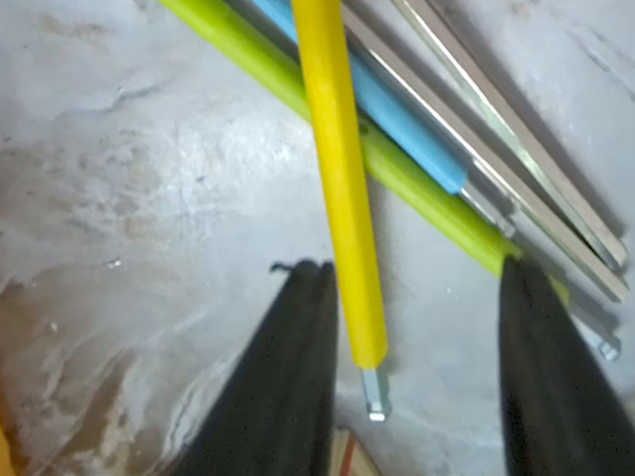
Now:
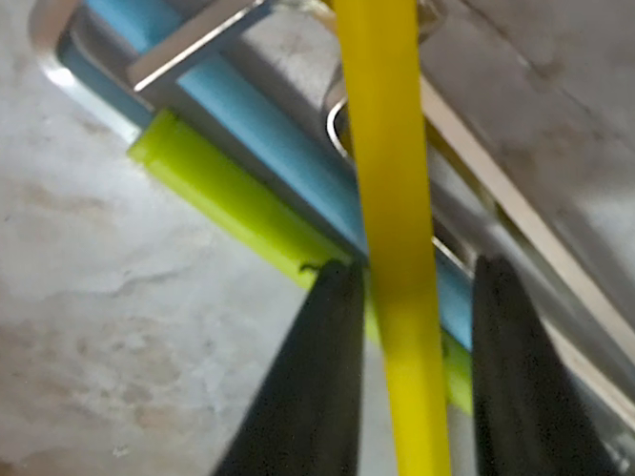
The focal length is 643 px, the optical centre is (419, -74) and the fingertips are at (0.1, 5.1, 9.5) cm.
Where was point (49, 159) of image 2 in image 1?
out of view
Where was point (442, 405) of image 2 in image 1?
[362, 173]
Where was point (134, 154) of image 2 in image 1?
out of view
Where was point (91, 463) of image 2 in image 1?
[88, 277]
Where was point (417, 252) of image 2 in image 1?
[329, 16]
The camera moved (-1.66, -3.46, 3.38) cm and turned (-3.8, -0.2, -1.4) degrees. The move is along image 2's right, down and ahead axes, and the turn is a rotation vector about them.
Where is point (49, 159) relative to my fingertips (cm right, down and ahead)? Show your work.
In image 1: out of view, so can't triangulate
Estimated depth ≈ 10.8 cm
Right of the camera ≈ -6.2 cm
Down from the camera ≈ 3.7 cm
From the fingertips = (right, down, depth) - fingertips = (-6.2, 3.7, 10.8) - (0.1, 5.1, 9.5) = (-6.3, -1.4, 1.3) cm
Would the fingertips close on that exact spot? no
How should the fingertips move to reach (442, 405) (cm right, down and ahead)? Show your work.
In image 1: (362, 173)
Lens distortion: small
With the camera's turn undone = (362, 173) rotated by (3.8, 0.2, 1.4) degrees = (360, 124)
Shift in y = 124 - 405 = -281 px
Pixels from centre = 124 - (-74) = 198 px
Depth = (focal length × move down - pixels from centre × move ahead) / shift = (643 × (-3.46) - 198 × 3.38) / (-281) = (-2224.78 - 669.24) / (-281) = -2894.02 / (-281) = 10.3 cm
Right of the camera ≈ 0.4 cm
Down from the camera ≈ 7.2 cm
From the fingertips = (right, down, depth) - fingertips = (0.4, 7.2, 10.3) - (0.1, 5.1, 9.5) = (0.3, 2.1, 0.8) cm
Would the fingertips close on that exact spot? no
